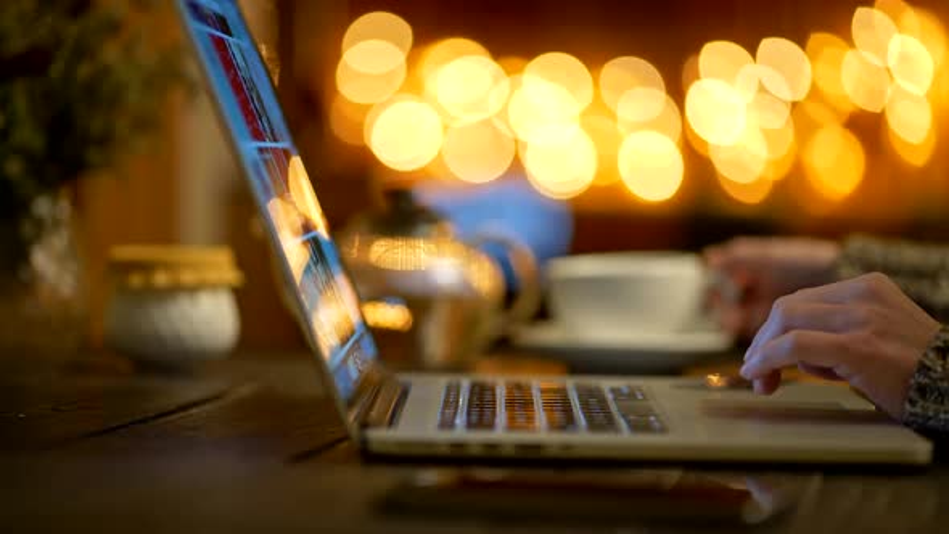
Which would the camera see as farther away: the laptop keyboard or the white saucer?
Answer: the white saucer
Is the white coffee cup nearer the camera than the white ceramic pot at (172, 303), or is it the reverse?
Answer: the white ceramic pot
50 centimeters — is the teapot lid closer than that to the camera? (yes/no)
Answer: no
